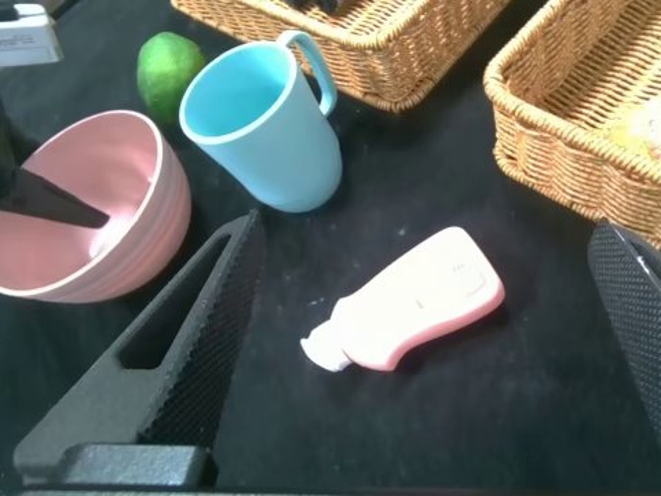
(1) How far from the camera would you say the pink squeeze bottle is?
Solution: 24.4 cm.
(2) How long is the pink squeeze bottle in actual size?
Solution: 11.0 cm.
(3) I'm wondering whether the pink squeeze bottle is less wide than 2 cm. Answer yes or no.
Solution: No.
